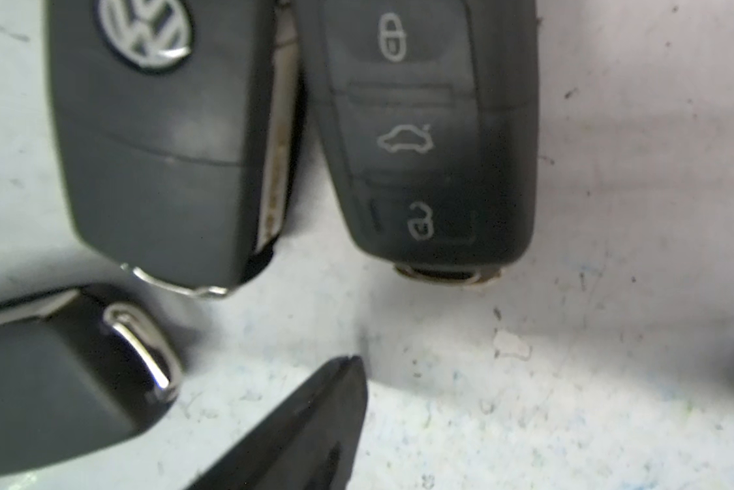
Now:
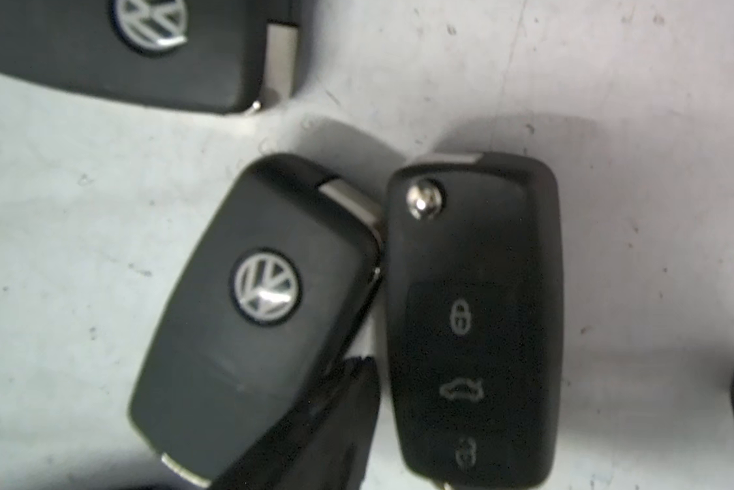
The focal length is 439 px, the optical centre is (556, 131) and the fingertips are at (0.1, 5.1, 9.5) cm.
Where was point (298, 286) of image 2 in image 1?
[186, 12]
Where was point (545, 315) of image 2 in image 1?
[506, 29]
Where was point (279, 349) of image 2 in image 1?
[192, 100]
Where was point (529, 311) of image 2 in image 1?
[483, 23]
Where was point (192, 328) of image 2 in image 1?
[73, 90]
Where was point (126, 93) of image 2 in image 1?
out of view
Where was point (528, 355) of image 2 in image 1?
[486, 85]
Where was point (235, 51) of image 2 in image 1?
out of view
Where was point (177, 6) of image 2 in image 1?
out of view
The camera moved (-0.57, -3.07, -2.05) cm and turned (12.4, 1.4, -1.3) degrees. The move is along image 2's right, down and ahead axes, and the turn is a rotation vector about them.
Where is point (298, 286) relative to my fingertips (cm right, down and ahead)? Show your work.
Same point in image 1: (186, 12)
Lens distortion: small, but non-square pixels can throw off triangulation
Depth ≈ 8.2 cm
Right of the camera ≈ -4.8 cm
Down from the camera ≈ 2.7 cm
From the fingertips = (right, down, depth) - fingertips = (-4.8, 2.7, 8.2) - (0.1, 5.1, 9.5) = (-4.9, -2.4, -1.3) cm
Would the fingertips close on that exact spot? no
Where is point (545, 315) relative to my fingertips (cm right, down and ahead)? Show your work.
Same point in image 1: (506, 29)
Lens distortion: small, but non-square pixels can throw off triangulation
Depth ≈ 8.0 cm
Right of the camera ≈ -0.2 cm
Down from the camera ≈ 3.1 cm
From the fingertips = (right, down, depth) - fingertips = (-0.2, 3.1, 8.0) - (0.1, 5.1, 9.5) = (-0.3, -2.0, -1.5) cm
Would the fingertips close on that exact spot? no
